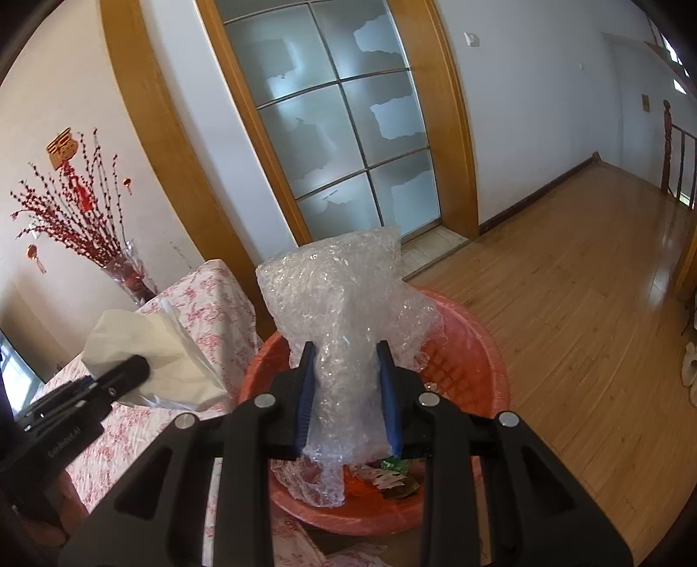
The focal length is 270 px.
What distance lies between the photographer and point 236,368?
338mm

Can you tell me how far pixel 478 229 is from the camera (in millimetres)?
1501

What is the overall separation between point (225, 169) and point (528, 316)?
138.7 cm

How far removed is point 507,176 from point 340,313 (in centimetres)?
182.8

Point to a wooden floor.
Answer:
[588,284]

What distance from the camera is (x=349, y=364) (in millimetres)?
95

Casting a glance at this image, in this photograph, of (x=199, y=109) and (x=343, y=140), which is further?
(x=343, y=140)

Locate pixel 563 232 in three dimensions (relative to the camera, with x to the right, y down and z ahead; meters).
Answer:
(1.430, -0.349, 1.315)

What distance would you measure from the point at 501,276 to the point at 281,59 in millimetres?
1539

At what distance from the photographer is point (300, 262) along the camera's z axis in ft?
0.405

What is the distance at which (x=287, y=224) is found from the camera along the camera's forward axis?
40.57 inches

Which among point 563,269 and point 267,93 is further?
point 563,269

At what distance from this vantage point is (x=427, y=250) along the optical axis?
5.238 ft

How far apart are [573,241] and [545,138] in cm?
87.4

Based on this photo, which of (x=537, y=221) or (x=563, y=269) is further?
(x=537, y=221)

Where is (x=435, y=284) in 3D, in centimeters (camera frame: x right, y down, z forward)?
(46.8, -0.3, 136.2)

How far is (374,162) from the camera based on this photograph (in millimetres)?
1353

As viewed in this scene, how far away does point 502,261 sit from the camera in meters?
1.319
